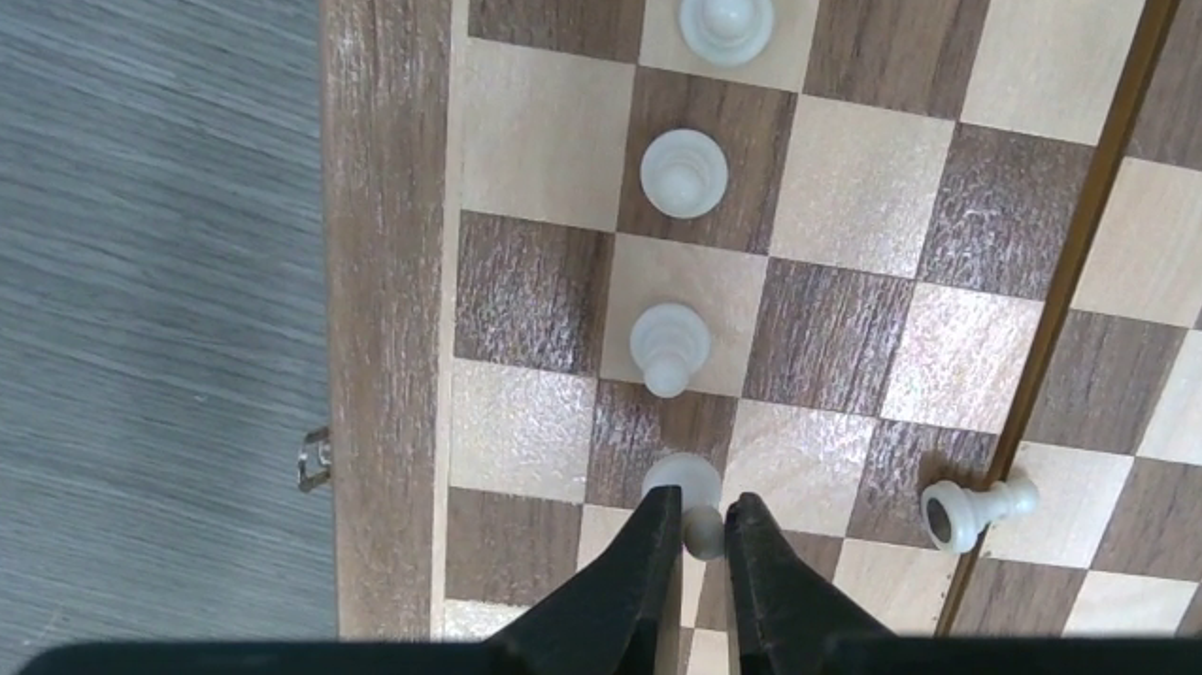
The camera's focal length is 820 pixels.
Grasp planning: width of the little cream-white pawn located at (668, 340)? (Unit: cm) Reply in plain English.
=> That'd be about 1.5 centimeters.
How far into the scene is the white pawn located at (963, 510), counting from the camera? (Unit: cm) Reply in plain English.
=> Maybe 17.0 centimeters.
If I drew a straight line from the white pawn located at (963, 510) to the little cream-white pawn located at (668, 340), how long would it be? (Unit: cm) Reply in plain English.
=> That's roughly 7.1 centimeters.
